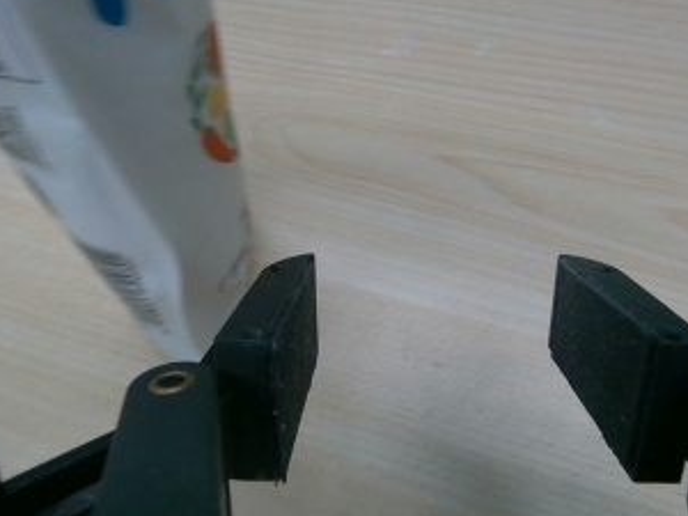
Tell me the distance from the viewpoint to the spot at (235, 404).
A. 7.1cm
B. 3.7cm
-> A
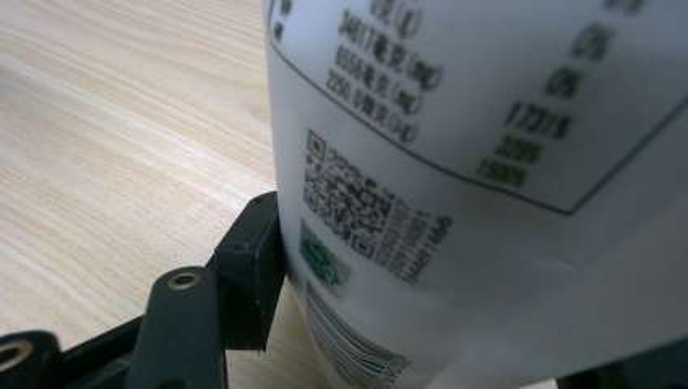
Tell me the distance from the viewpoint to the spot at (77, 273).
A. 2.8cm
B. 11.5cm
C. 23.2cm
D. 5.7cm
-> B
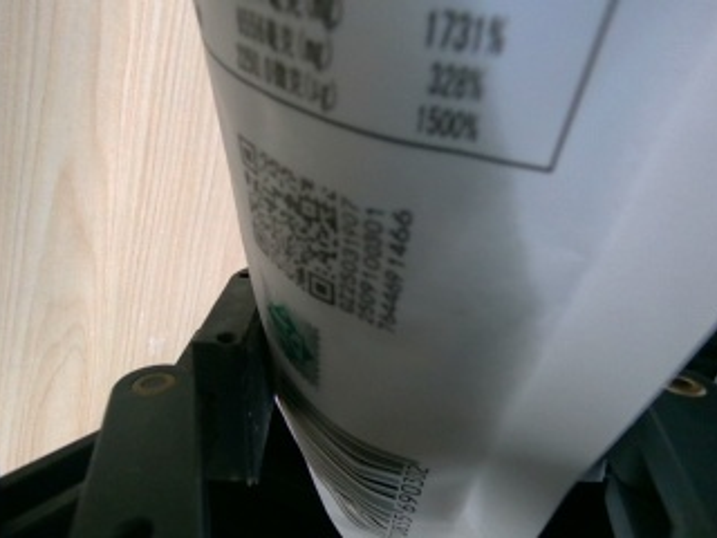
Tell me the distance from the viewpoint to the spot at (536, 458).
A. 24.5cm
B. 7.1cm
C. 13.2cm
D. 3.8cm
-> B
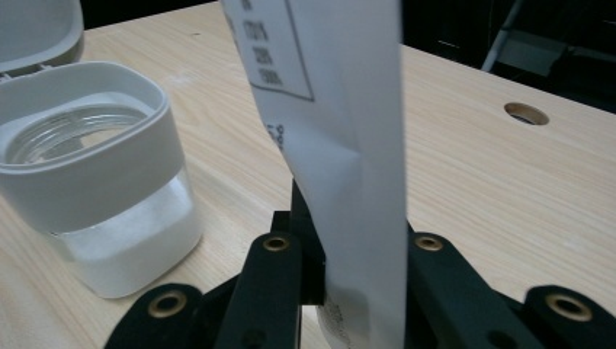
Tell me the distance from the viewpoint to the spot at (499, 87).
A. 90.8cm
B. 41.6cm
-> B
